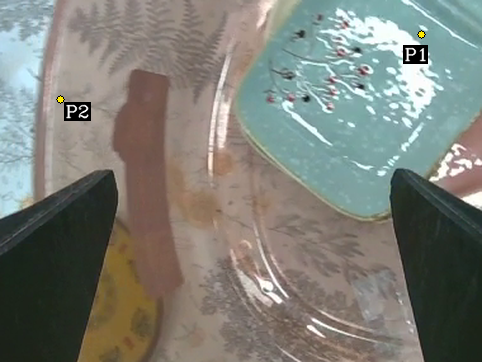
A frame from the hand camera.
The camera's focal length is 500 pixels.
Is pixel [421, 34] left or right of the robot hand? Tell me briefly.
To center on pixel [421, 34], the arm must translate right.
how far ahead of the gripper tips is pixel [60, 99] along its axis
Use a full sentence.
Ignoring sideways offset, pixel [60, 99] is ahead of the fingertips along the gripper's axis by 0.085 m.
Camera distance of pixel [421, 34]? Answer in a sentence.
The distance between the camera and pixel [421, 34] comes out to 0.328 m.
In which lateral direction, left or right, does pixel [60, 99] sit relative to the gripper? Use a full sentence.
Horizontally, pixel [60, 99] is offset from the gripper to the left.
